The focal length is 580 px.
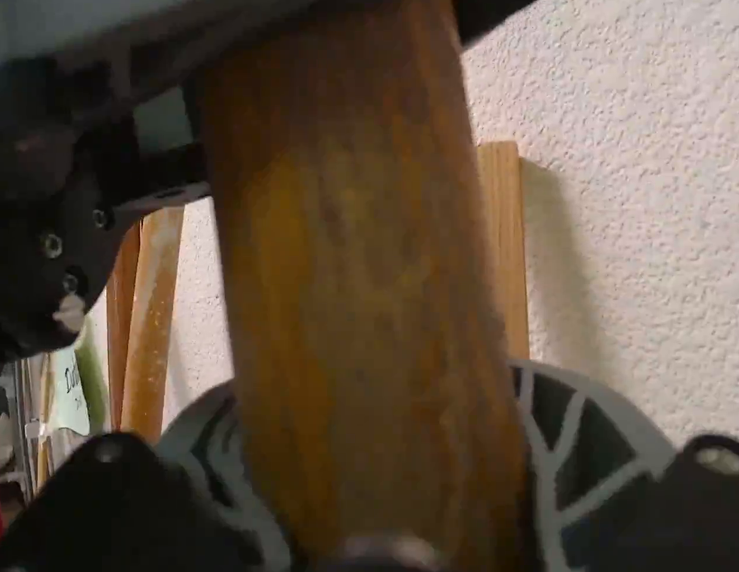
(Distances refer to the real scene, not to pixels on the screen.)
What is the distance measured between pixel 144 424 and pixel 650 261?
0.962 ft

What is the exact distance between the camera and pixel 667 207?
201mm

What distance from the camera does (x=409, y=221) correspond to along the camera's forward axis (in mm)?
68

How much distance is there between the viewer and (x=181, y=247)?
1.633ft

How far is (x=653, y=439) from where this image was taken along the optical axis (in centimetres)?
8.3

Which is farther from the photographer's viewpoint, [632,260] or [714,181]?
[632,260]

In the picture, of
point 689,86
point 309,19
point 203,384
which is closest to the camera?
point 309,19

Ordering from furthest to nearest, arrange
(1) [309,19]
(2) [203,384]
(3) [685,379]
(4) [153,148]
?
(2) [203,384] → (3) [685,379] → (4) [153,148] → (1) [309,19]

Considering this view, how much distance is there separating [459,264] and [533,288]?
0.19 metres

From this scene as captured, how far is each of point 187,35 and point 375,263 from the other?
0.109 ft

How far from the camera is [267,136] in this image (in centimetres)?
6.8

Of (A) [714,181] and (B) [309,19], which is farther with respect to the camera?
(A) [714,181]

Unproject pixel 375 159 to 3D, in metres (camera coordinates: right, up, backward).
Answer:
(0.001, 0.015, -0.067)

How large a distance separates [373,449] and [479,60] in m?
0.22

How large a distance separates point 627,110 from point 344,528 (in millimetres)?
194

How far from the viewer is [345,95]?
0.215 feet

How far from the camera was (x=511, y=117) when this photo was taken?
0.796ft

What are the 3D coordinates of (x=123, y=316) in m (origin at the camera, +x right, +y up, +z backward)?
(-0.218, -0.030, -0.513)

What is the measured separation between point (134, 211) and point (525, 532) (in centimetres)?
10.0

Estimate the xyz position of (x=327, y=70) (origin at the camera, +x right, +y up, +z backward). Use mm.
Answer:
(-5, 25, -65)

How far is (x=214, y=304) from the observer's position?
46.9cm

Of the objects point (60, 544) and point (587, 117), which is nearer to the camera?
point (60, 544)

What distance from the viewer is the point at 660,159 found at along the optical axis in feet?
0.66
